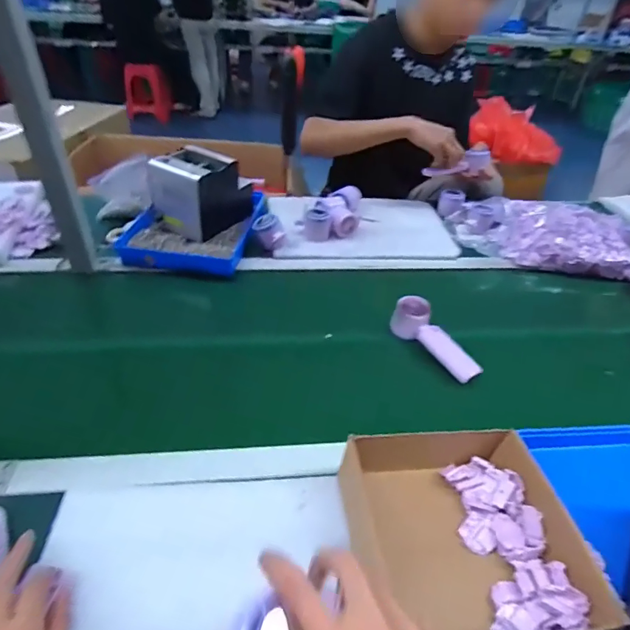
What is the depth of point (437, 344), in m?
0.65
